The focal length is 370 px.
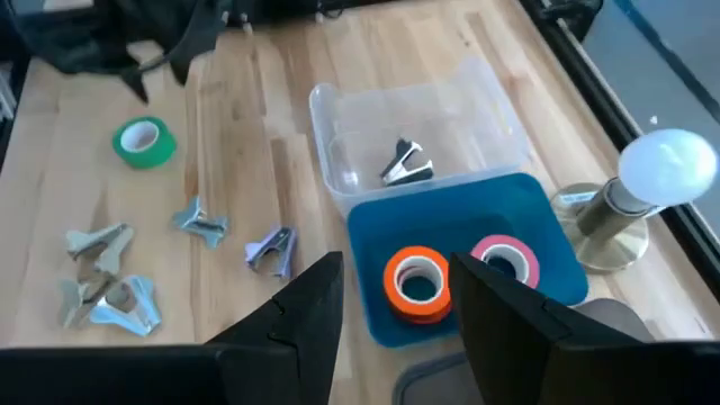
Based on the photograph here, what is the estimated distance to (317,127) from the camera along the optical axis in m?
0.368

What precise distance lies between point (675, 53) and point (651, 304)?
6.468 feet

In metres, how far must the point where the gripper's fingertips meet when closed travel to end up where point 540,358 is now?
0.053

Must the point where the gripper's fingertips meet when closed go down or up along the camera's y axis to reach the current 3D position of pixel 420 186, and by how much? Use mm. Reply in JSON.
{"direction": "up", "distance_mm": 33}

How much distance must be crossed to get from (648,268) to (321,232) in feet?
1.121

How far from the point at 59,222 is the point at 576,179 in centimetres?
58.8

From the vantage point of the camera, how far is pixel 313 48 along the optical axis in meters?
0.521

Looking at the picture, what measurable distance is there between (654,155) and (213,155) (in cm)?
43.4

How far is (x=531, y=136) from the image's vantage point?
447mm

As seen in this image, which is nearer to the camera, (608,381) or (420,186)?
(608,381)

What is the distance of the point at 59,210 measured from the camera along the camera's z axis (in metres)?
0.405

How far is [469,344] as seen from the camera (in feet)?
0.294

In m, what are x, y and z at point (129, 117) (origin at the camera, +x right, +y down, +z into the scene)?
(-0.307, -0.109, 0.465)

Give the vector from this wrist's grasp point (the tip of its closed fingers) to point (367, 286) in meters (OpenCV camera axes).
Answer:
(-0.010, 0.066, 0.253)

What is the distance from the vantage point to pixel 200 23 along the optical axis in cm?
30.7

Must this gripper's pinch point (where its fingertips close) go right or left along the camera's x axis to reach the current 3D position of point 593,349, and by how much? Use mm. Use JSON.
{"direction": "right", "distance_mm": 21}

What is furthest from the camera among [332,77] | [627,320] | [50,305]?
[332,77]

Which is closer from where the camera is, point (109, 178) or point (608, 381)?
point (608, 381)

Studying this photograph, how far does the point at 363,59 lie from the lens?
1.675ft

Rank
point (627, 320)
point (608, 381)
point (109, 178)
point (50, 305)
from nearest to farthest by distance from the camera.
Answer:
point (608, 381) < point (627, 320) < point (50, 305) < point (109, 178)

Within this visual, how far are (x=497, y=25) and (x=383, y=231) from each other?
0.383 metres

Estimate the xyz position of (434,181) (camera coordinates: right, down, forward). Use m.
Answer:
(0.061, -0.018, 0.326)

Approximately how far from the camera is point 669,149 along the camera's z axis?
0.259 metres

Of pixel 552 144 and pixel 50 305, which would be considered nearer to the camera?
pixel 50 305

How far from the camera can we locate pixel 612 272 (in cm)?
36.6

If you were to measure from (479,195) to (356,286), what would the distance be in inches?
6.02

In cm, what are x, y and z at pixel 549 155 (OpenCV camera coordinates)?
(21.9, -5.5, 43.4)
